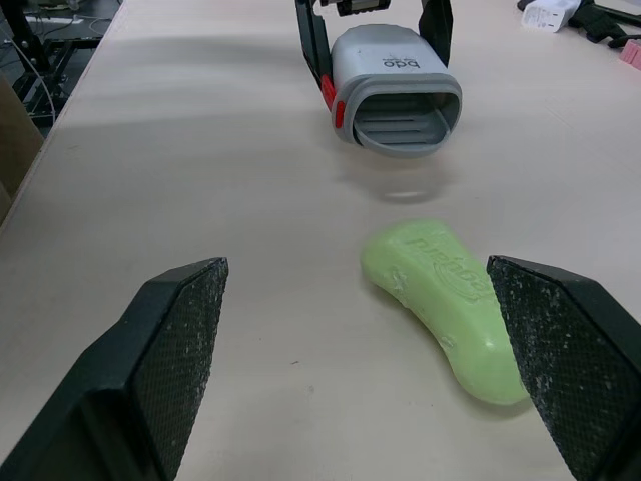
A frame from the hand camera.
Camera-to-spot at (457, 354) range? 0.144 metres
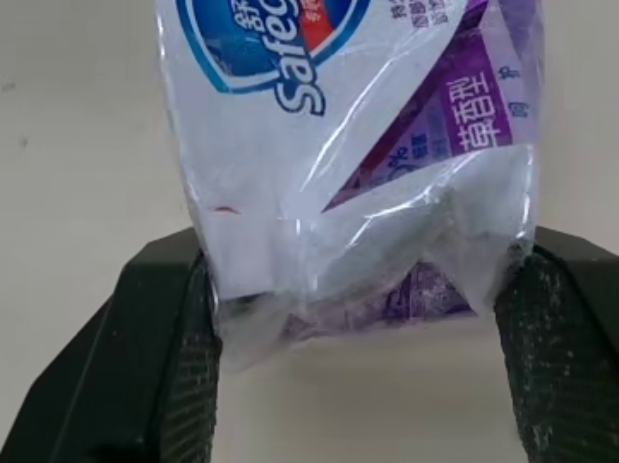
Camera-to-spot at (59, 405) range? 0.064 metres
